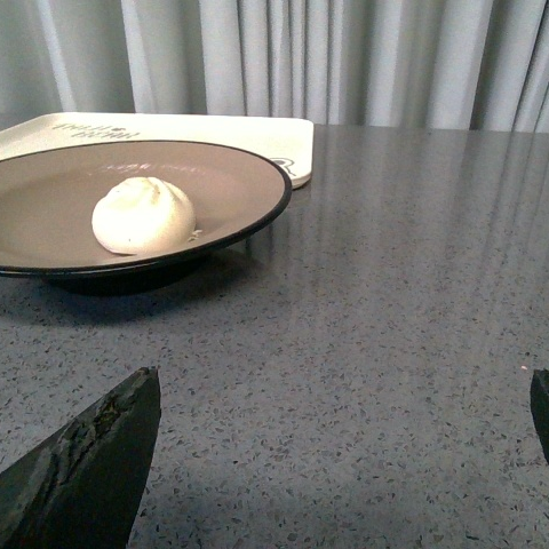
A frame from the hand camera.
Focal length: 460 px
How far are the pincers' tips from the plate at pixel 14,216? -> Around 282 millimetres to the plate at pixel 14,216.
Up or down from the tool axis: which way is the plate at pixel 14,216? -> Move the gripper down.
